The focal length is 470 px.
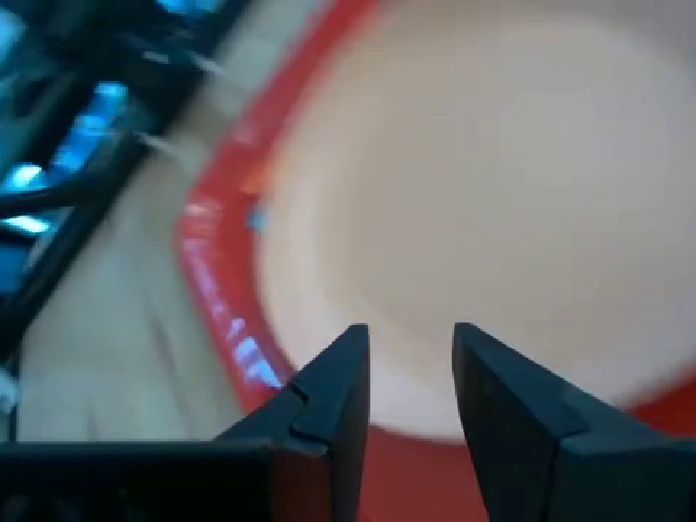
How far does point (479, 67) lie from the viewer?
0.815 feet

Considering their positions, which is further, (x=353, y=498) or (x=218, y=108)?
(x=218, y=108)

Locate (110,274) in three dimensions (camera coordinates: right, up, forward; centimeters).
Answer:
(-24.3, -1.4, 49.7)

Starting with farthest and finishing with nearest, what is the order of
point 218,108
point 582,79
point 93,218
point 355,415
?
point 93,218, point 218,108, point 582,79, point 355,415

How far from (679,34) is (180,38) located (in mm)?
512

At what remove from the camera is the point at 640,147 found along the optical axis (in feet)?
0.577

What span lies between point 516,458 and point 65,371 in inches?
20.05

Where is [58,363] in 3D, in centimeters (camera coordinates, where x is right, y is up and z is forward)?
(-29.6, -10.5, 49.6)

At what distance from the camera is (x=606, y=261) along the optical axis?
0.170 m

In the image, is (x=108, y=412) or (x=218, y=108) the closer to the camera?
(x=108, y=412)

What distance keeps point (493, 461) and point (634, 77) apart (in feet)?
0.585

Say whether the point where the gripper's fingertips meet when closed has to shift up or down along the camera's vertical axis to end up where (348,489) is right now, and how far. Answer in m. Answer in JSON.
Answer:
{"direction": "down", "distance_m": 0.017}

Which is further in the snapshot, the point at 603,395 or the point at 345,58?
the point at 345,58

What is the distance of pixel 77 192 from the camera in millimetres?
559

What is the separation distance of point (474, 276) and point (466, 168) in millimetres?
58

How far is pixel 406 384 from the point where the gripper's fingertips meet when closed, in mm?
87

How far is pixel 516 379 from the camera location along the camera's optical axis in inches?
2.99

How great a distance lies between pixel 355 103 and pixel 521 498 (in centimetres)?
24.8

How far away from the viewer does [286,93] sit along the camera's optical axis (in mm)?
377

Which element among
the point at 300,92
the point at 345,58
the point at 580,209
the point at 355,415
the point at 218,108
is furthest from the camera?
the point at 218,108

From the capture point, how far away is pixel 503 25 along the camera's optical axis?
246mm

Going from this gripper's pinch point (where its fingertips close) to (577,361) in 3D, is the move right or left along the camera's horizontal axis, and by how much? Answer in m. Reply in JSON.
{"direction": "right", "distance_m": 0.063}

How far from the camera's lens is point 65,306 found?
1.793 ft

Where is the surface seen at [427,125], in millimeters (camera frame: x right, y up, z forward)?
(44, 75, 259)

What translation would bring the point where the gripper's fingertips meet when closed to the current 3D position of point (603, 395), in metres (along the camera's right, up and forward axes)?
(0.063, -0.023, 0.033)

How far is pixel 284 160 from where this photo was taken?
280mm

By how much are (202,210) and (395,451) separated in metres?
0.259
